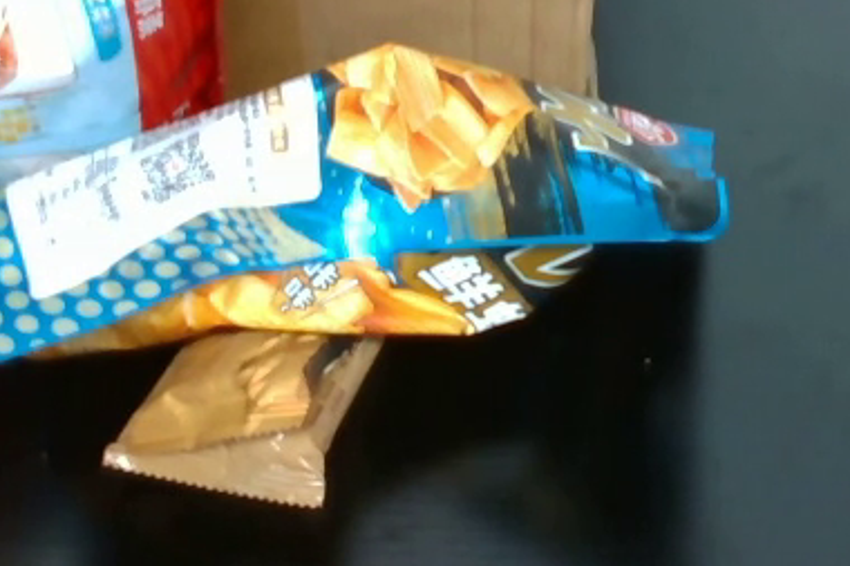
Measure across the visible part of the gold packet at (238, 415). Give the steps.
True size ≈ 4.3 cm
Edge pixels: (223, 490), (256, 333)
Size in pixels = √((256 − 223)² + (490 − 333)²) = 160 px
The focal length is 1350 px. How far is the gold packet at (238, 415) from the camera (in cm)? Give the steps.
Distance from the camera = focal length × true size ÷ size in pixels = 1350 × 4.3 ÷ 160 = 36.3 cm
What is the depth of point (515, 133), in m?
0.366
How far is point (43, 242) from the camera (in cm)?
36.1
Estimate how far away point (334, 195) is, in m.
0.372
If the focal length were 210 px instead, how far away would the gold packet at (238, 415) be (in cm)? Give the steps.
Distance from the camera = focal length × true size ÷ size in pixels = 210 × 4.3 ÷ 160 = 5.6 cm
